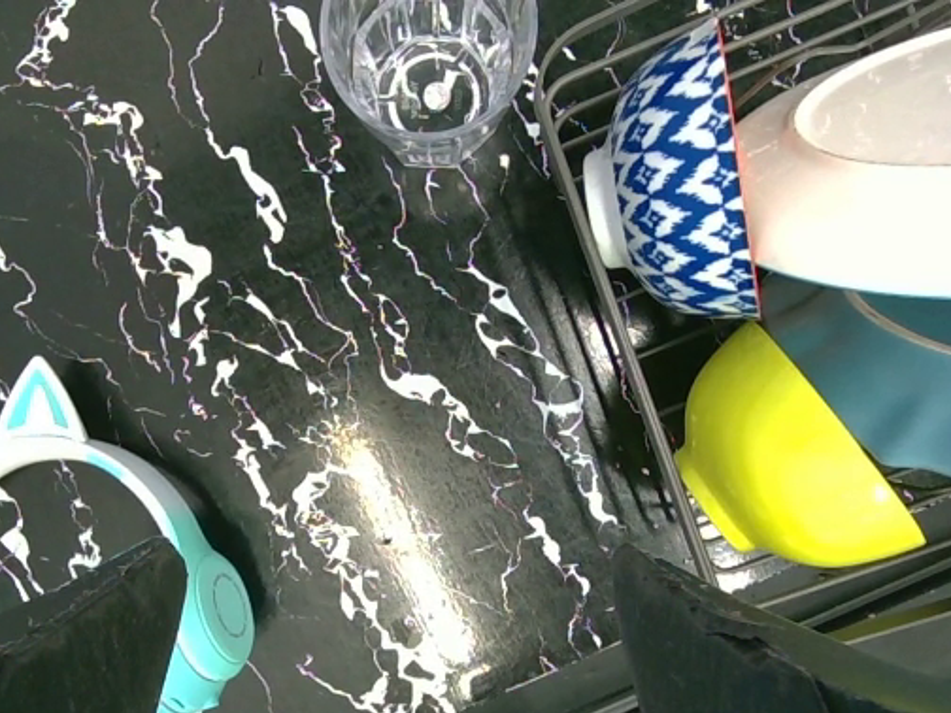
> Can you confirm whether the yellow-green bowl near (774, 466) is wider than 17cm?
no
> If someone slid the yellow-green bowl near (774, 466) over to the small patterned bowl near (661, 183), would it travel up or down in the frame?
up
